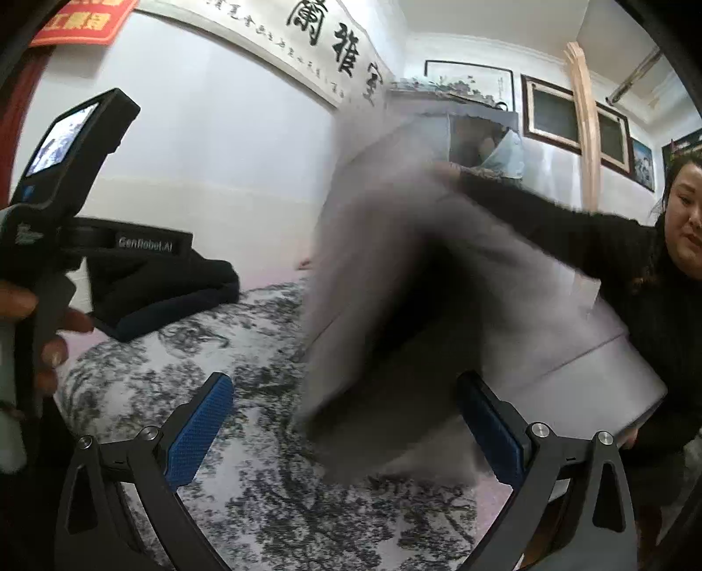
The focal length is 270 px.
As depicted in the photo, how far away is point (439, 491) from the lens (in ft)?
0.664

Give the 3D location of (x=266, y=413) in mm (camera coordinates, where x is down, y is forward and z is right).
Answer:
(137, 287, -96)

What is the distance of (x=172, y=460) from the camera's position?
0.056 meters

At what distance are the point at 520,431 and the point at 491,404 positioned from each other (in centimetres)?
1.8

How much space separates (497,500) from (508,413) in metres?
0.216

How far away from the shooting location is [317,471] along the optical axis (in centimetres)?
22.1

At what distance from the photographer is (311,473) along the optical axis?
0.217 metres

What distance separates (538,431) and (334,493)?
0.205 m

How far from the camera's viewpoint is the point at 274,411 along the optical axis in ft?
0.957

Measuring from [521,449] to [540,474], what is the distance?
0.014m

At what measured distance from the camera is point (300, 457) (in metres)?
0.234

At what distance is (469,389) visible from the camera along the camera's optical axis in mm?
99

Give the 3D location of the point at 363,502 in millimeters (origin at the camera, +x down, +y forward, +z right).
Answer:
(184, 191, 14)

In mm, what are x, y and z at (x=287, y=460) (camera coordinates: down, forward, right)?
(162, 228, -60)

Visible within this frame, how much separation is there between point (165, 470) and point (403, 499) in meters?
0.225

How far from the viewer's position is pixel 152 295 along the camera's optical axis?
1.337ft

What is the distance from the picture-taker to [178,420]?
0.072 metres
